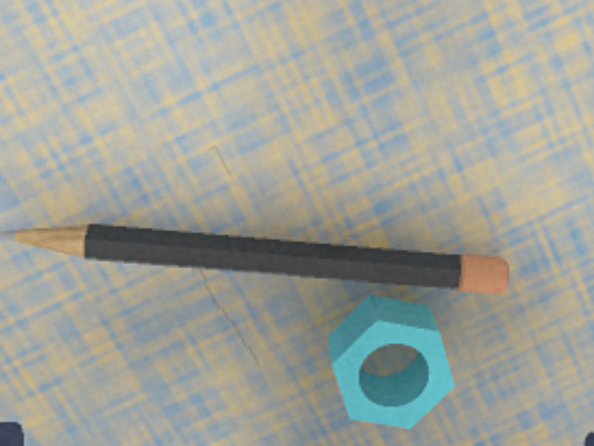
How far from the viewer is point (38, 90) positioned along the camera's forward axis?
219 millimetres

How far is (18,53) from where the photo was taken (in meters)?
0.215

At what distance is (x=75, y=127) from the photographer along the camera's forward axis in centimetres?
22.3

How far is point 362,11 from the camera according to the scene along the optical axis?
0.214 meters

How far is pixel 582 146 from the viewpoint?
230 mm

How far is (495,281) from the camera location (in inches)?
9.12

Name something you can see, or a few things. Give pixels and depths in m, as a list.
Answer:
- pencil (270,257): 0.227 m
- nut (403,386): 0.246 m
